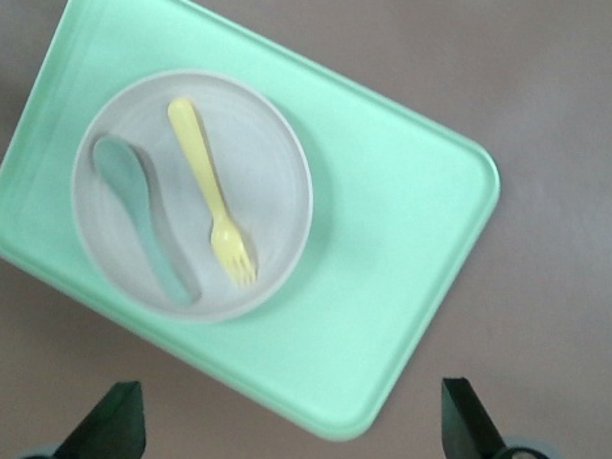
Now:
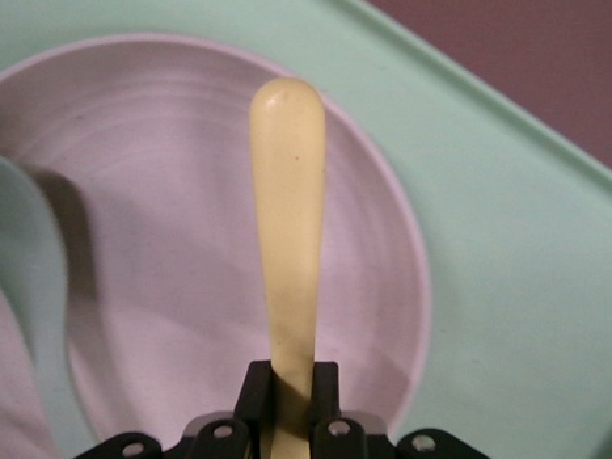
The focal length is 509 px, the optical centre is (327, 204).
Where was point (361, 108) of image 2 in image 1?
[283, 96]
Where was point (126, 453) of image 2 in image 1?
on the gripper
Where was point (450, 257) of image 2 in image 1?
[338, 168]
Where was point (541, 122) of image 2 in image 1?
[378, 92]
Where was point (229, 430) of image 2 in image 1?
on the gripper
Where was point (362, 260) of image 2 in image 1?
[292, 173]
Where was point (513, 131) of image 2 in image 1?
[362, 99]
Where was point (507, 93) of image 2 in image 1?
[358, 80]
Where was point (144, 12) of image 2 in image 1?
[177, 64]
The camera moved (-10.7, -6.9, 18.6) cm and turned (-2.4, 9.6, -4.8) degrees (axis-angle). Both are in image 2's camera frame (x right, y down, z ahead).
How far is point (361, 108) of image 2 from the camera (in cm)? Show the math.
Same point in image 1: (283, 96)
Lens distortion: small
Without the rotation = (283, 96) rotated by (2.4, -9.6, 4.8) degrees = (205, 63)
Disparity in x = 205 − 361 = -156 px
Pixels from centre = 205 − 327 = -122 px
Depth = (focal length × move right − pixels from centre × move ahead) ÷ disparity = (509 × (-10.7) − (-122) × 18.6) ÷ (-156) = (-5446.3 − (-2269.2)) ÷ (-156) = -3177.1 ÷ (-156) = 20.4 cm
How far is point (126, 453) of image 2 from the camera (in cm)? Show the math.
Same point in image 1: it moves with the camera, so can't triangulate
Depth ≈ 10.7 cm
